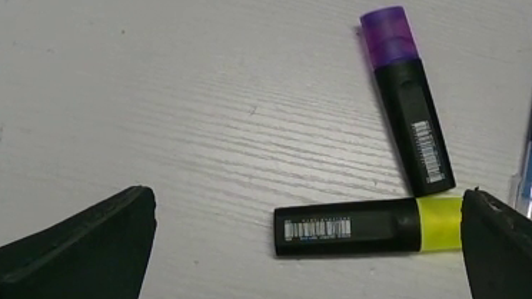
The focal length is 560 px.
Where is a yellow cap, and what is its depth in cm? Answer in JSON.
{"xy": [439, 213], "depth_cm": 28.3}
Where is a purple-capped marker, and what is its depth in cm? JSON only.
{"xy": [404, 89], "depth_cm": 29.8}
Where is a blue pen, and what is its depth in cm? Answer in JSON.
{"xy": [531, 175], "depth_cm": 30.5}
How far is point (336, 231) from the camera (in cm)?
27.6
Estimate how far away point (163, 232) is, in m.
0.278
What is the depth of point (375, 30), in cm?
30.6
